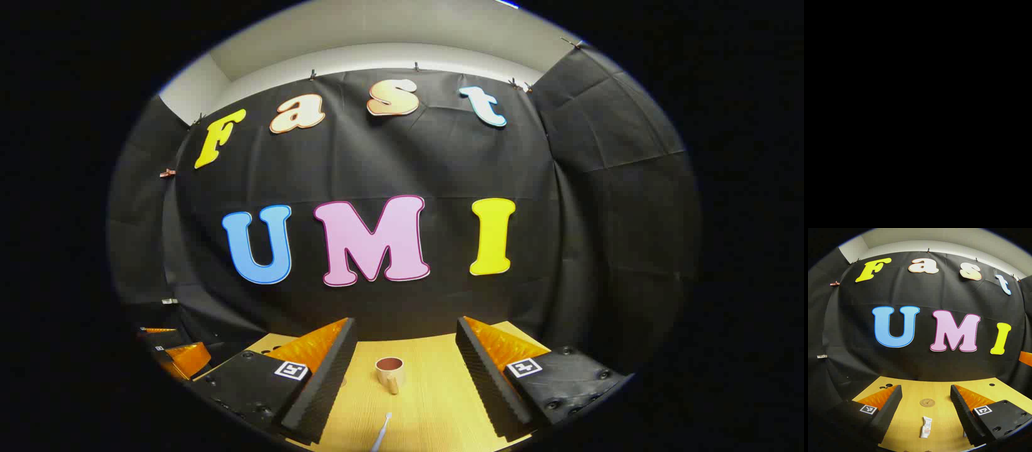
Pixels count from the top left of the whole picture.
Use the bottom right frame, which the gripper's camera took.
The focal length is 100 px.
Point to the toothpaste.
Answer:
(926,427)

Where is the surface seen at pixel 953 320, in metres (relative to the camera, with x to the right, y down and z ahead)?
(0.228, -0.155, 0.652)

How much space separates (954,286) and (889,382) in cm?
94.7

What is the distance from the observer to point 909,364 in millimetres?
699

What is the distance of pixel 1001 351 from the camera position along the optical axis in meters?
0.642

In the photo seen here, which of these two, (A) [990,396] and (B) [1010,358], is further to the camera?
(B) [1010,358]

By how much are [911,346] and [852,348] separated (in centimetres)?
48.8

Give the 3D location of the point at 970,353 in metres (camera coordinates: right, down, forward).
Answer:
(0.376, 0.109, 0.671)

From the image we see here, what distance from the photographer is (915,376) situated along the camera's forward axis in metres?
0.709

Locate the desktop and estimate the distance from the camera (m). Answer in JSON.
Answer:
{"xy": [943, 389], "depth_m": 0.607}

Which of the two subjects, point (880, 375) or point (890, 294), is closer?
point (890, 294)

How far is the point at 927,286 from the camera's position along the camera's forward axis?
24.38 inches

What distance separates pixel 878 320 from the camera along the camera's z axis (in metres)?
0.655

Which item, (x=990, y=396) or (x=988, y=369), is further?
(x=988, y=369)

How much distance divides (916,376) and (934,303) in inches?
23.81

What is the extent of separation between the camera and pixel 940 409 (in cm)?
39.4

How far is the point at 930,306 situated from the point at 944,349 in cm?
35.3

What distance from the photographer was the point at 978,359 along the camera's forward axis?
2.203 feet

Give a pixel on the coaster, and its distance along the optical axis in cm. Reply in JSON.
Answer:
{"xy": [928, 402], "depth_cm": 46.3}

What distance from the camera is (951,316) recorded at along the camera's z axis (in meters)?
0.650
